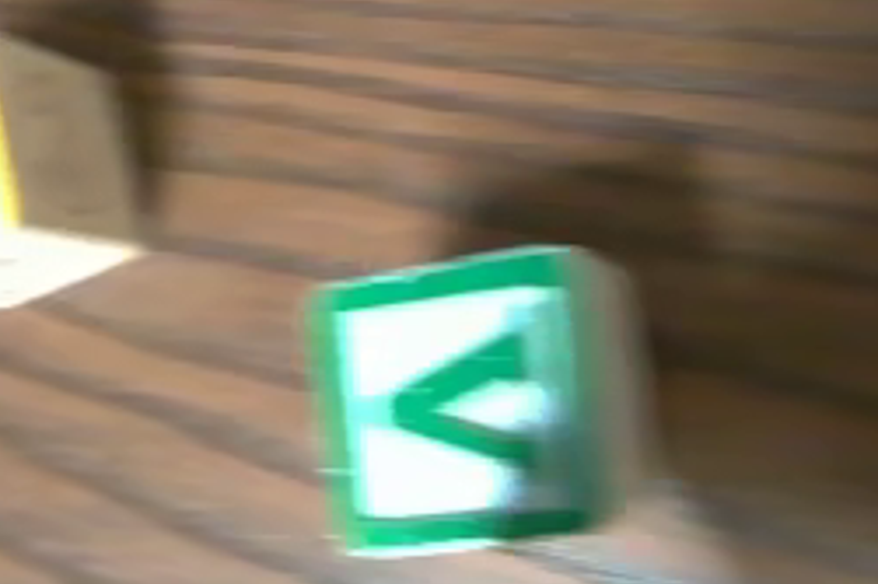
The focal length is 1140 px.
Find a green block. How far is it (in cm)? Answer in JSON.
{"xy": [477, 382], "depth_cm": 11.8}
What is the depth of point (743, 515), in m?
0.14
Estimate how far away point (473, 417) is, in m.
0.12
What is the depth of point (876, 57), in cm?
13.5
